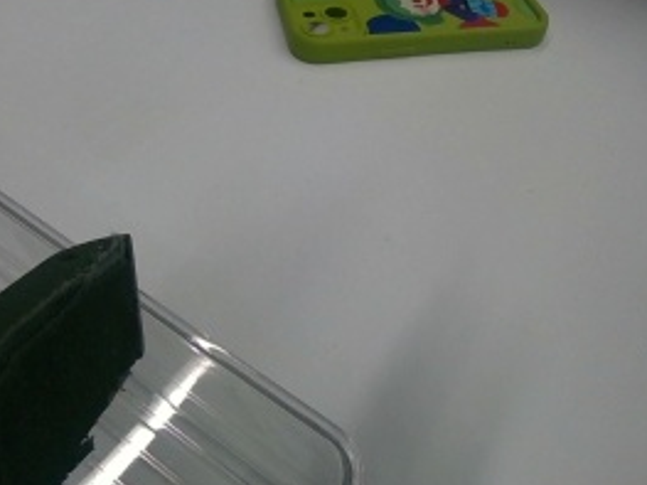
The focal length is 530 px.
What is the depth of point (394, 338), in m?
0.186
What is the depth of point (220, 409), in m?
0.166
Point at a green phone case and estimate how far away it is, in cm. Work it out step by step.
Location: (372, 13)
Edges: (280, 19), (535, 0)
Apparent span = √((535 - 280)² + (19 - 0)²) = 256 px
Actual span ≈ 15.0 cm
Depth = focal length × actual span / apparent span = 530 × 15.0 / 256 = 31.1 cm
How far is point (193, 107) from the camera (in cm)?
24.9
